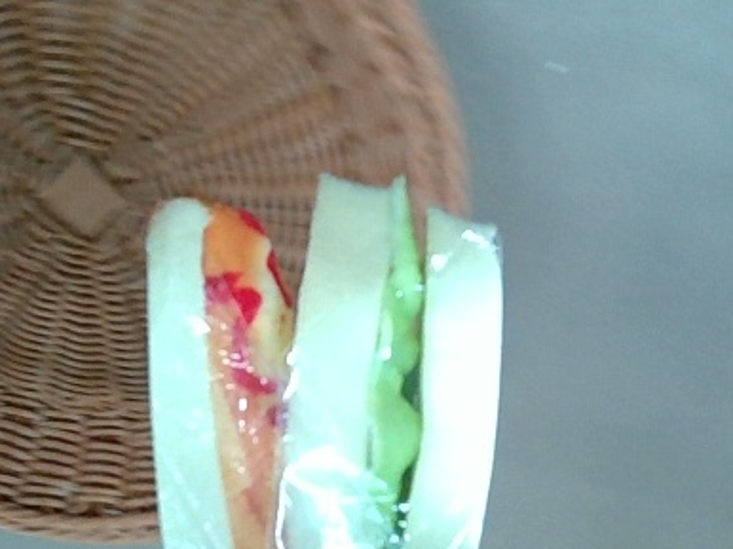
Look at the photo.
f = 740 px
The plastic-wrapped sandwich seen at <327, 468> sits 3.9 in from the camera.
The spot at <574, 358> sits 13.5 in from the camera.
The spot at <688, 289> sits 12.8 in from the camera.
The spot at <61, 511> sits 12.7 in from the camera.
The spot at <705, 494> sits 14.8 in from the camera.
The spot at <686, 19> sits 11.0 in from the camera.
